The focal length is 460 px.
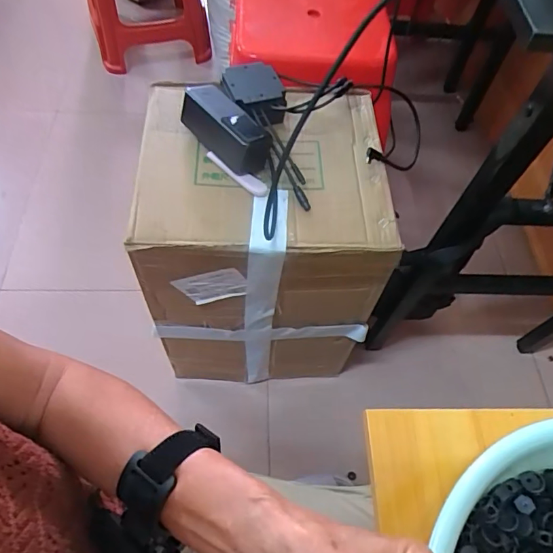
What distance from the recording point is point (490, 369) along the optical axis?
101.1cm

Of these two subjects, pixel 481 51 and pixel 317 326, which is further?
pixel 481 51

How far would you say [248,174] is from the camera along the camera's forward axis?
1.984ft

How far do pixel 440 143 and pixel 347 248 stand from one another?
3.160 ft

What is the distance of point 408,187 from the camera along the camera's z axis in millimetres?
1237

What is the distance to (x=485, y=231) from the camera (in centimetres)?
58.6

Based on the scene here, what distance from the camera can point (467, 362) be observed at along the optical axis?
1020 millimetres

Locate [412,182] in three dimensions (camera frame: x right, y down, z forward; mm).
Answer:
(374, -258, 1251)

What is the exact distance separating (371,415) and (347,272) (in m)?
0.22

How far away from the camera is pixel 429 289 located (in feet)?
2.61

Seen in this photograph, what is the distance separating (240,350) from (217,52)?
111.4cm

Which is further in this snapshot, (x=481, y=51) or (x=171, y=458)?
(x=481, y=51)

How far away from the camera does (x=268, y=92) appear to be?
63.7cm

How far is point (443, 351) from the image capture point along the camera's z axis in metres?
1.02

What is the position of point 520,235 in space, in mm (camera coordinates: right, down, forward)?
(546, -92, 1019)

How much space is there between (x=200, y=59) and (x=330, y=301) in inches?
51.03

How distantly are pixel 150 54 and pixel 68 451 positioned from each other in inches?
64.78

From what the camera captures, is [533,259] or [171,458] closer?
[171,458]

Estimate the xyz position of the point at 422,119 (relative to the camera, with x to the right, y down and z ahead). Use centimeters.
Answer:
(45.6, -49.2, 142.6)

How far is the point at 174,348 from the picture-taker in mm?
836

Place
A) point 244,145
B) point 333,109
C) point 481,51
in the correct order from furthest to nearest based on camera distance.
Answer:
point 481,51, point 333,109, point 244,145

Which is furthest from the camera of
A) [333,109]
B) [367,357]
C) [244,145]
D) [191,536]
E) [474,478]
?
[367,357]

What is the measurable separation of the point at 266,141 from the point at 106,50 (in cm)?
125.6
